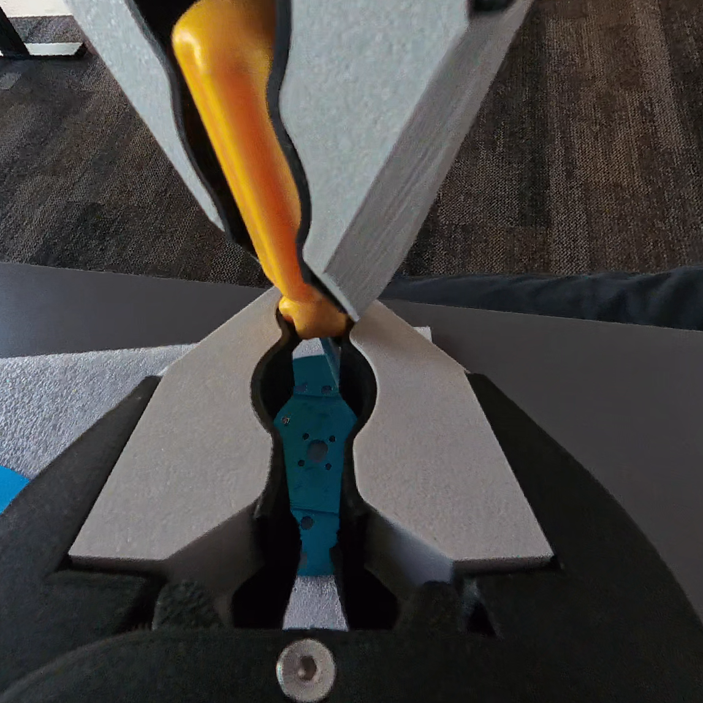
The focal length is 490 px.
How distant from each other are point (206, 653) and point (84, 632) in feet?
0.054

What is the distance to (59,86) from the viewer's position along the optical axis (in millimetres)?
1589

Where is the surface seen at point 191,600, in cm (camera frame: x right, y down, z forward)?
(-2.0, 3.0, 6.0)

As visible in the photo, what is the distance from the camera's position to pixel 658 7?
4.876 feet

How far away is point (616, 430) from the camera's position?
18.2 centimetres

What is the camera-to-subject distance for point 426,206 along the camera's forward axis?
0.235ft

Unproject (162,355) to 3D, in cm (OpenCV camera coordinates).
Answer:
(-8.3, 0.1, 20.9)

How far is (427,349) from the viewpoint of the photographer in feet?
0.341

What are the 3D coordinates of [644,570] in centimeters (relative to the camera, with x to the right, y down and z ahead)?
(3.7, 2.7, 6.7)

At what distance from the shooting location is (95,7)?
0.065 metres

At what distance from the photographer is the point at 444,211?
3.852 feet

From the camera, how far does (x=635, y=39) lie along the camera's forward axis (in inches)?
55.84

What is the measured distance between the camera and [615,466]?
0.176m
